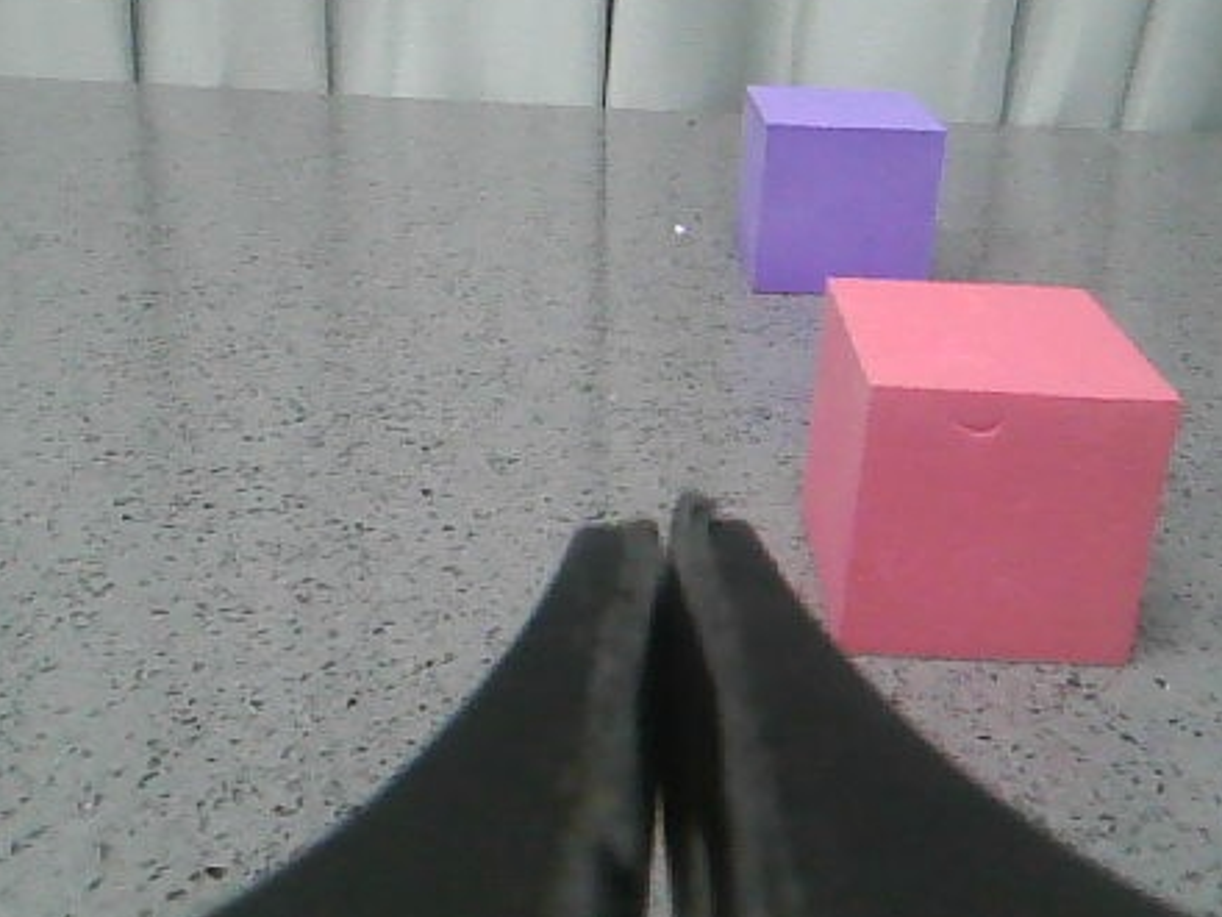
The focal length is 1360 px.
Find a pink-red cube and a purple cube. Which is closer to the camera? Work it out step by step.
Pink-red cube: at (995, 426), depth ~ 25.6 cm
Purple cube: at (840, 190), depth ~ 45.7 cm
Depths: 25.6 < 45.7
Closer: pink-red cube
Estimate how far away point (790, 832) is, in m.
0.070
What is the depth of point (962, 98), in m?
0.723
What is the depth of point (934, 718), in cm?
25.7
